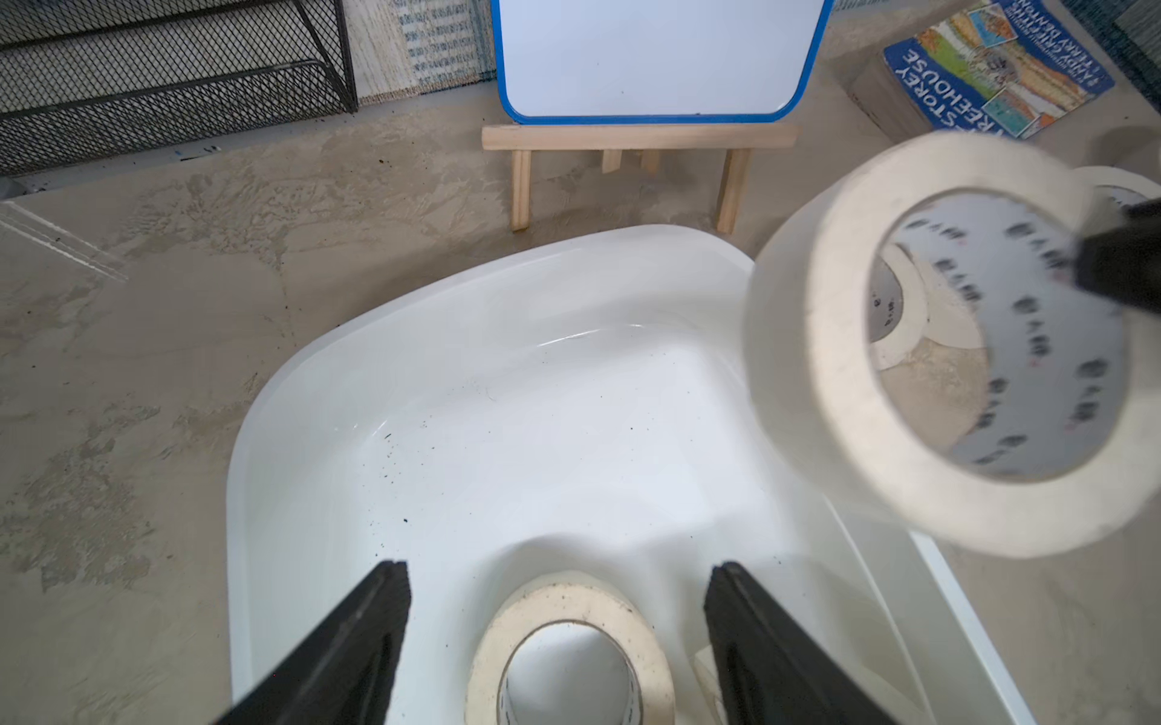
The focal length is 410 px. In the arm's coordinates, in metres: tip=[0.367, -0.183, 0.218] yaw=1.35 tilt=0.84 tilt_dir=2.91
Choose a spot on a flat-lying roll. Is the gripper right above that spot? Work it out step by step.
Flat-lying roll: at (565, 602)
Spot straight below the gripper: (560, 540)
Offset right in the picture ≈ 0.002 m
Offset up in the picture ≈ -0.028 m
Picture right, in the arm's axes = (cos(yaw), sin(yaw)) = (cos(1.35), sin(1.35)) = (0.219, 0.976)
Picture up, in the arm's axes = (-sin(yaw), cos(yaw)) = (-0.976, 0.219)
Move = offset right × picture right + offset up × picture up = 0.002 × (0.219, 0.976) + (-0.028) × (-0.976, 0.219) = (0.028, -0.004) m
Goal = tip + move = (0.367, -0.183) + (0.028, -0.004) = (0.395, -0.187) m
Length of the move = √(0.028² + (-0.004)²) = 0.028 m
Lined up (within 0.02 m)? 0.028 ≥ 0.02, so no
